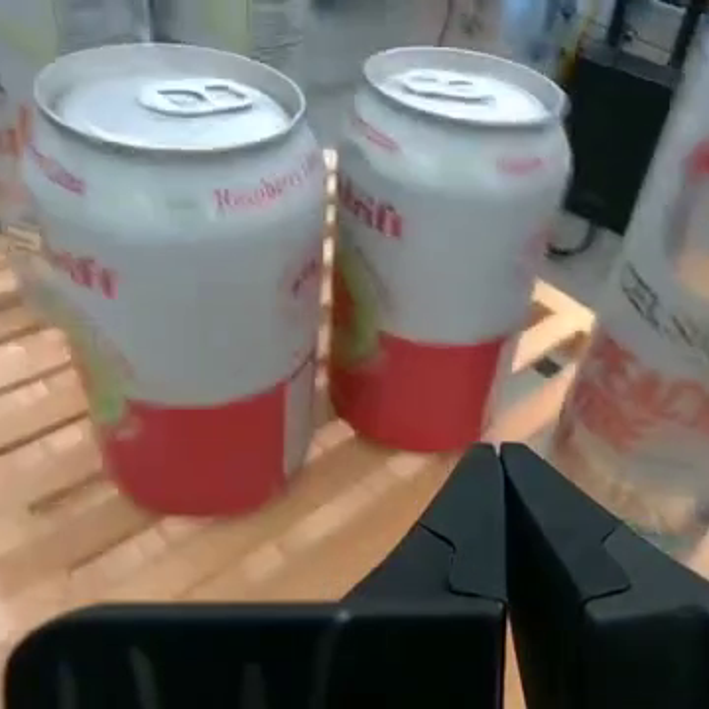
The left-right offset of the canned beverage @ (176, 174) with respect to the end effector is six centimetres left.
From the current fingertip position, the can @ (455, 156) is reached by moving one centimetre left, five centimetres up and seven centimetres forward.
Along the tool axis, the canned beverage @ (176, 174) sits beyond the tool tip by three centimetres.
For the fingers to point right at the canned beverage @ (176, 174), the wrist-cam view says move up.
